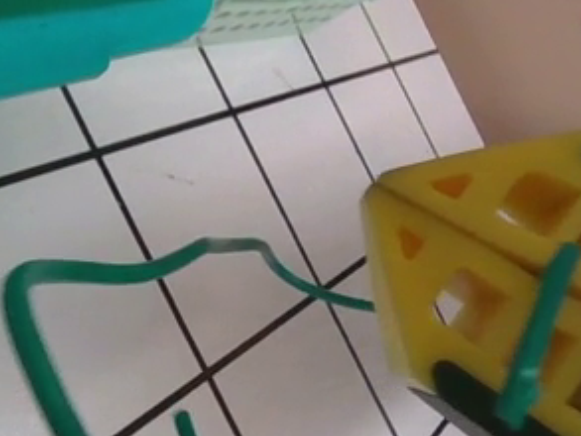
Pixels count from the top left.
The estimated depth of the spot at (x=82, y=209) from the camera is 29.4 cm.
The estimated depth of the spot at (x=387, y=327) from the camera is 14.2 cm.
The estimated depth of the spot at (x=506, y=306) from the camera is 13.1 cm.
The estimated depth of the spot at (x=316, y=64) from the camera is 47.7 cm.
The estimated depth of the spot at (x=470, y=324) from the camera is 13.7 cm.
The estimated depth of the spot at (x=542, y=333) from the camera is 12.4 cm.
